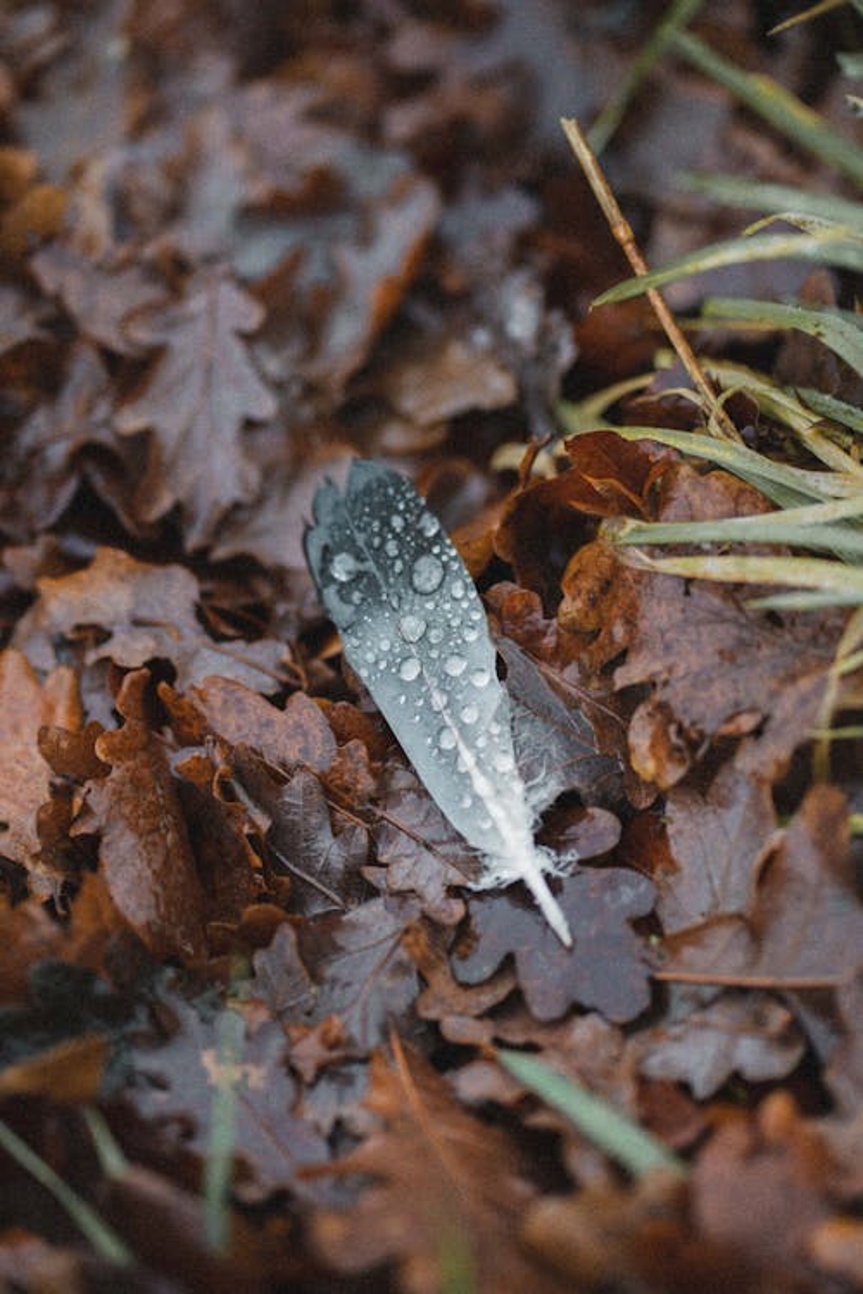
**Question:** Roughly how much farther back than the green grass blade at (223, 1130) is the reddish brown leaf at (147, 832)?
**Answer:** 53mm.

**Question:** Tell me the distance from the viewpoint to the dried oak leaf at (692, 637).
**Answer:** 346mm.

**Question:** What's the distance from my viewpoint to the brown twig at (641, 270)?
**Answer:** 403mm.

**Question:** distance camera point (770, 967)
**Answer:** 317mm.

**Question:** camera to the feather at (430, 666) distance pls
**Answer:** 370mm.

